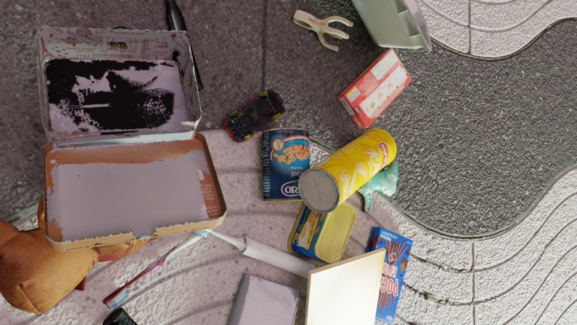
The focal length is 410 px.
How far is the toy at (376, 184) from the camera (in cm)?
75.6
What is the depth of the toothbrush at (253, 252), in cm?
63.5
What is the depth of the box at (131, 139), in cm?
48.3
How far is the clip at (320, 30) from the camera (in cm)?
70.6
